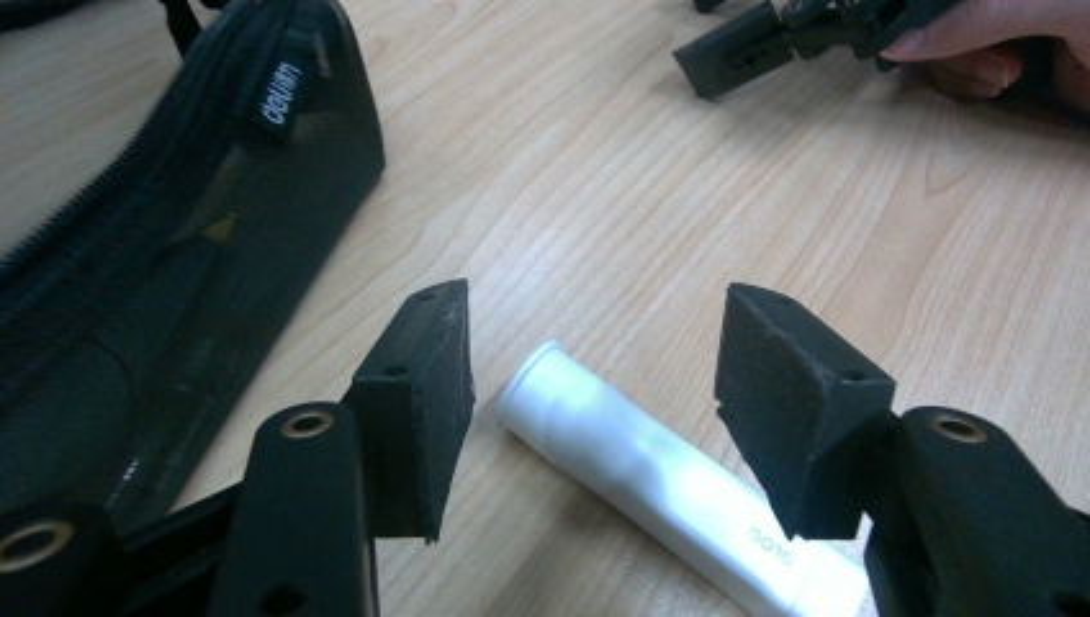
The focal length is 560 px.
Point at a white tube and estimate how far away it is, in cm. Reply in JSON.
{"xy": [656, 479], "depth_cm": 12.8}
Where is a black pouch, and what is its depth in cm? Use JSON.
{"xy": [165, 294], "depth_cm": 10.1}
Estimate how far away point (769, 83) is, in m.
0.241
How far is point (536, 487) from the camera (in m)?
0.145
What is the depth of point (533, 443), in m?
0.139
